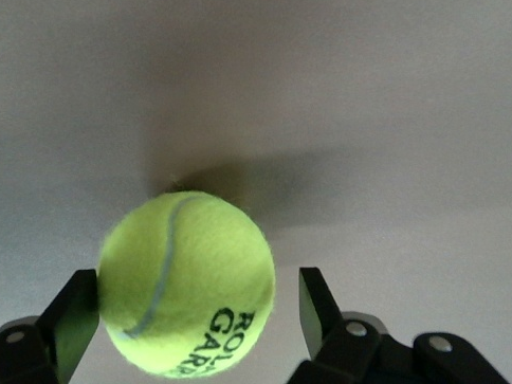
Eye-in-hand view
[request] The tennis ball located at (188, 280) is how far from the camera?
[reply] 4.7 inches
